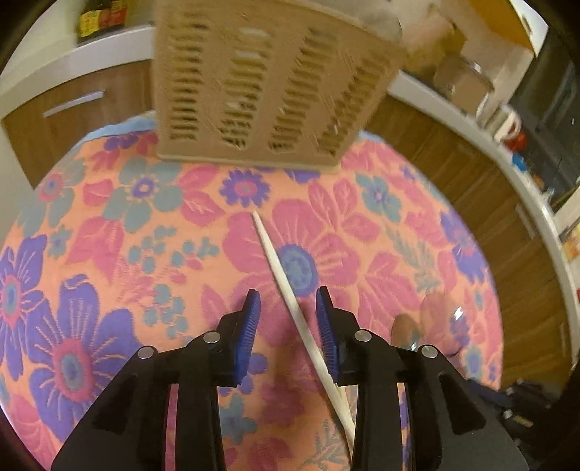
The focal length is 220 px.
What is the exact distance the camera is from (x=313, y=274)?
151 mm

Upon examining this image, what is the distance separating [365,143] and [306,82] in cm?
17.6

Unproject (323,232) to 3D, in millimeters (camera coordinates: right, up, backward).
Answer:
(26, 6, -172)

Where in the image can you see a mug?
[508, 124]

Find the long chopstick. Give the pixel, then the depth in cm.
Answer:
[286,282], 13.8 cm

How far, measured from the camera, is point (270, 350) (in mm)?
117

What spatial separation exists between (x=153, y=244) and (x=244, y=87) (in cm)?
12.3

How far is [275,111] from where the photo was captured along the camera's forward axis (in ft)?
0.48

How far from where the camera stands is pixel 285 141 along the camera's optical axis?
17.4 cm

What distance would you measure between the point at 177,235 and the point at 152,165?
3.10 inches

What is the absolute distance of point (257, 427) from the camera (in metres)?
0.09

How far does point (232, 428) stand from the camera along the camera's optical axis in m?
0.09

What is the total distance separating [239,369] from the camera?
0.07 m

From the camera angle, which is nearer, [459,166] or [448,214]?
[448,214]

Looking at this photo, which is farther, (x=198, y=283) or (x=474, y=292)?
(x=474, y=292)

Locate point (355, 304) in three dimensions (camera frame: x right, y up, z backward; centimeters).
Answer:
(4.6, -4.5, -14.8)

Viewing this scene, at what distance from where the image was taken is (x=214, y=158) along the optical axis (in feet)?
0.57

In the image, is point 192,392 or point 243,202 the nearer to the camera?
point 192,392

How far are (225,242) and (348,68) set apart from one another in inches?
5.96
